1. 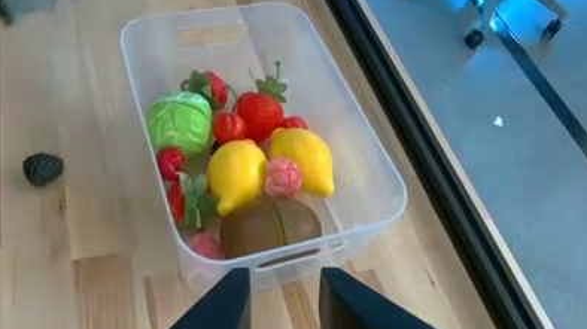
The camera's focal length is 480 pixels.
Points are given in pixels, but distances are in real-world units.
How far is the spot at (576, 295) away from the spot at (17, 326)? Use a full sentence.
The segment joining the spot at (576, 295) and the spot at (17, 326) has a length of 1492 mm.
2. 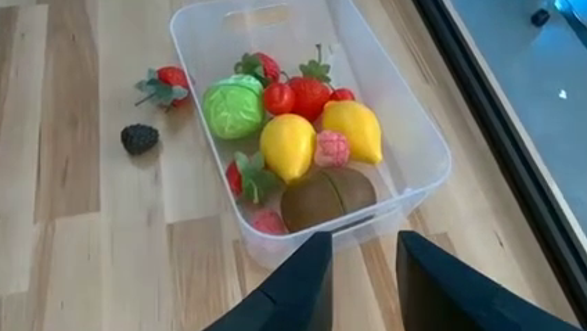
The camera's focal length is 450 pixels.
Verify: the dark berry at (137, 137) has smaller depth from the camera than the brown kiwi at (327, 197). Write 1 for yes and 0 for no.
0
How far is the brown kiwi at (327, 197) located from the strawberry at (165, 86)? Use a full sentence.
Measured point to point, the brown kiwi at (327, 197) and the strawberry at (165, 86) are 161 mm apart.
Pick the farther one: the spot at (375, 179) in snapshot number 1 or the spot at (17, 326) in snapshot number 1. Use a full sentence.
Measured from the camera, the farther of the spot at (375, 179) in snapshot number 1 and the spot at (17, 326) in snapshot number 1 is the spot at (375, 179) in snapshot number 1.
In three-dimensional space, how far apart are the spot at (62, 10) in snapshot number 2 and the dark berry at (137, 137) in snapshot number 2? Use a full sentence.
Going straight from the spot at (62, 10) in snapshot number 2 to the dark berry at (137, 137) in snapshot number 2 covers 180 mm.
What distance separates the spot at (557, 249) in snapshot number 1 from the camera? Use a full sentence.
The spot at (557, 249) in snapshot number 1 sits 1475 mm from the camera.
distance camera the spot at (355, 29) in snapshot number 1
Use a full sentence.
From where the picture was taken, the spot at (355, 29) in snapshot number 1 is about 480 mm away.
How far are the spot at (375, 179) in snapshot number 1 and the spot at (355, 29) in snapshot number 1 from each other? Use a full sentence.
The segment joining the spot at (375, 179) in snapshot number 1 and the spot at (355, 29) in snapshot number 1 has a length of 203 mm.
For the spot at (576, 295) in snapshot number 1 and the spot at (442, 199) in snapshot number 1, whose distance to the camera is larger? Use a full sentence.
In terms of distance to the camera, between the spot at (576, 295) in snapshot number 1 and the spot at (442, 199) in snapshot number 1 the larger belongs to the spot at (576, 295) in snapshot number 1.
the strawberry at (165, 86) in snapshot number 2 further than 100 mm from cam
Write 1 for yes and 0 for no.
1
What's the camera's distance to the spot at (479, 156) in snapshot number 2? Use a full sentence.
Seen from the camera, the spot at (479, 156) in snapshot number 2 lies at a depth of 375 mm.
